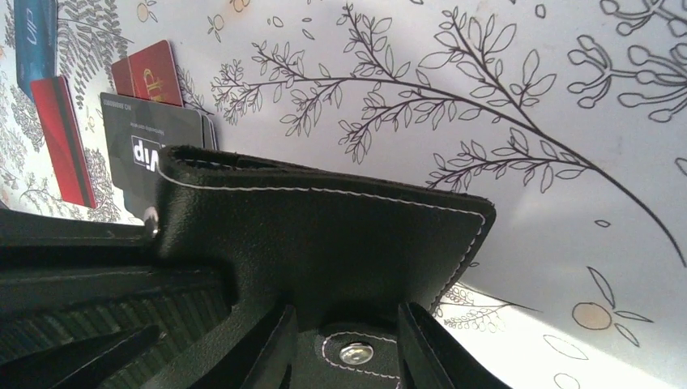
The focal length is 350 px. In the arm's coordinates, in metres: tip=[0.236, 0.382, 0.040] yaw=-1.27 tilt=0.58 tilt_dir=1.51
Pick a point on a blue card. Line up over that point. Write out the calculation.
Blue card: at (29, 62)
Going straight down, the gripper lands at: (352, 321)
Offset right in the image: about -0.266 m
Offset up in the image: about 0.092 m
Image right, in the arm's axes = (cos(yaw), sin(yaw)) = (cos(-1.27), sin(-1.27)) = (0.296, -0.955)
Image up, in the arm's axes = (-sin(yaw), cos(yaw)) = (0.955, 0.296)
Move = offset right * image right + offset up * image up = -0.266 * (0.296, -0.955) + 0.092 * (0.955, 0.296) = (0.009, 0.281) m
New position = tip + move = (0.236, 0.382) + (0.009, 0.281) = (0.245, 0.663) m
Length of the move = sqrt(0.009^2 + 0.281^2) = 0.281 m
Lined up to begin with (within 0.02 m)? 0.281 >= 0.02, so no
